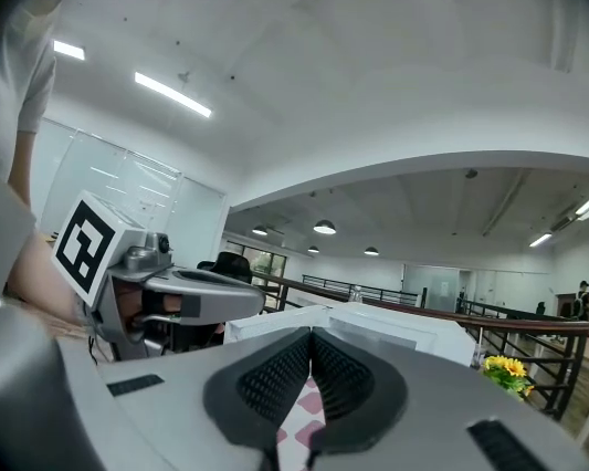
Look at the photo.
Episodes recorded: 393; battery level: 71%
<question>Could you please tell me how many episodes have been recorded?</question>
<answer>So far, 393 episodes have been recorded.</answer>
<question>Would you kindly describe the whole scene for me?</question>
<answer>A dark gripper with textured jaws is in the foreground, with a pink and white patterned item just beyond its tips. To the left, a person is beside another grey device that carries a black and white square marker. Behind them is a large white indoor space with hanging lamps, dark railings and some yellow flowers on the right.</answer>
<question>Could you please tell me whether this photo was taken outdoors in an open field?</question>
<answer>No, it's indoors.</answer>
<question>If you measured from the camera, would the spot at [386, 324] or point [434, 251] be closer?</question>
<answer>spot at [386, 324]</answer>
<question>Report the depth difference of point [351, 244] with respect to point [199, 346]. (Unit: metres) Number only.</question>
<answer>5.88</answer>
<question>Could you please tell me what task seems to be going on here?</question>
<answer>Someone using hand-held grippers, possibly handling a patterned item.</answer>
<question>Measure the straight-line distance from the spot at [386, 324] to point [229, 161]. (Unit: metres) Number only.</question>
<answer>3.83</answer>
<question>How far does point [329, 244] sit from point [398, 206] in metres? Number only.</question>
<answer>3.19</answer>
